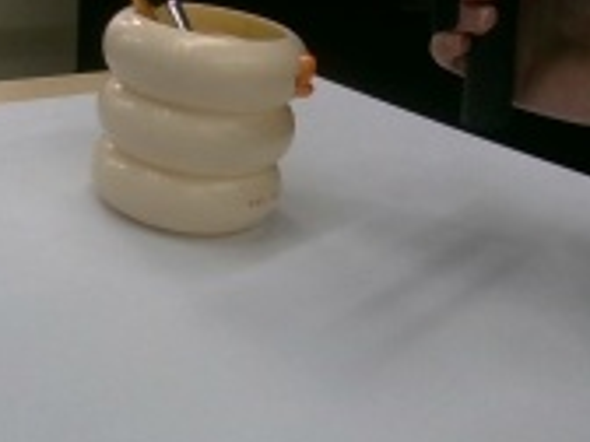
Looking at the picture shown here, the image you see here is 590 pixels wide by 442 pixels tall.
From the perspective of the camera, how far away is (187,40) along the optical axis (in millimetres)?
345

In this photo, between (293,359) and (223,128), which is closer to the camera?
(293,359)

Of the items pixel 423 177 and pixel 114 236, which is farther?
pixel 423 177

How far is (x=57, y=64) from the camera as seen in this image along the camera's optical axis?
1971 mm

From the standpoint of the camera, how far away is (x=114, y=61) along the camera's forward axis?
1.175ft

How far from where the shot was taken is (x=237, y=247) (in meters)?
0.385

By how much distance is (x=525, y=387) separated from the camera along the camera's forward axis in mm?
327

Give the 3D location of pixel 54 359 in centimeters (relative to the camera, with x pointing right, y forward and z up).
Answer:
(-8.8, 26.7, -5.1)

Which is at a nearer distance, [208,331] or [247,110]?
[208,331]

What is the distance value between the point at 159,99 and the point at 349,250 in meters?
0.129

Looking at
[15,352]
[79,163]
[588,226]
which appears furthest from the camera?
[588,226]

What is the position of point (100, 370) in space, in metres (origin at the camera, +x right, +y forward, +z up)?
(-0.071, 0.268, -0.054)

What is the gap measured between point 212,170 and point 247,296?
6.5 cm

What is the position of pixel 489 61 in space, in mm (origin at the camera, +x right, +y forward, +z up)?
(93, 404, 78)

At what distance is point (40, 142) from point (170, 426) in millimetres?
264

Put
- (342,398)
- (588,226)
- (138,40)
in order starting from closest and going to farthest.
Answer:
(342,398) < (138,40) < (588,226)

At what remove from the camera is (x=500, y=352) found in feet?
1.148

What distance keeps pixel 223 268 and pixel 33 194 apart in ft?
0.370

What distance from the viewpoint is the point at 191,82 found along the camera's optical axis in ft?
1.135

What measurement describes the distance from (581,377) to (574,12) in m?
0.173

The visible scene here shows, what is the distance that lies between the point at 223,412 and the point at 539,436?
0.120 meters

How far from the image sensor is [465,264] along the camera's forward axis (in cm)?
42.7

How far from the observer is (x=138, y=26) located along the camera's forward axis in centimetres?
35.2
